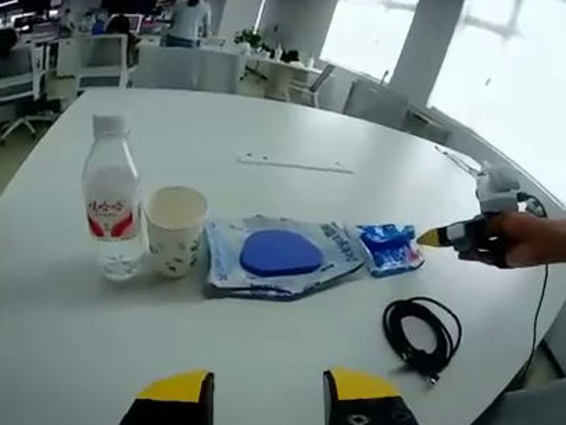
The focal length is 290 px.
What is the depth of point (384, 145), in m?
1.018
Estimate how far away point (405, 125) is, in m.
2.157
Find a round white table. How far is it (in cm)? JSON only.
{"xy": [39, 359], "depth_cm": 19.0}
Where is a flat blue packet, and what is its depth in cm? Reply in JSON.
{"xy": [279, 254], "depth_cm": 36.5}
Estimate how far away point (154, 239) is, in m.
0.266
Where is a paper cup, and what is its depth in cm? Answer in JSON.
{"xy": [176, 229], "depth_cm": 25.4}
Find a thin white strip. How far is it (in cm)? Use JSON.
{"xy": [296, 164], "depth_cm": 62.1}
